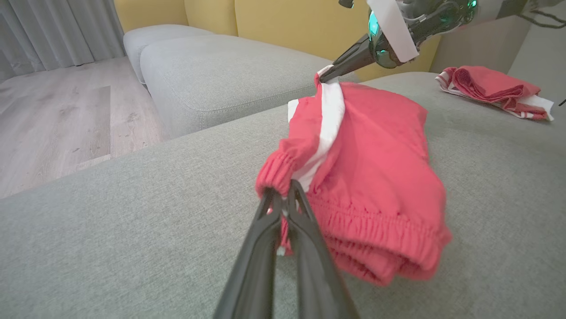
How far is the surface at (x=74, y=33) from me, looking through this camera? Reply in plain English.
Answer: Relative to the camera, the surface at (x=74, y=33) sits at a depth of 224.7 centimeters.
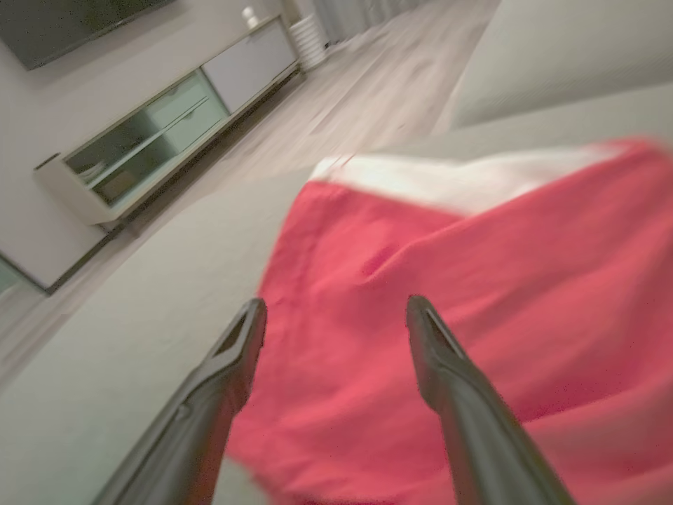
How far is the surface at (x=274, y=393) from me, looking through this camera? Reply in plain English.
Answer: Relative to the camera, the surface at (x=274, y=393) sits at a depth of 13.6 centimeters.
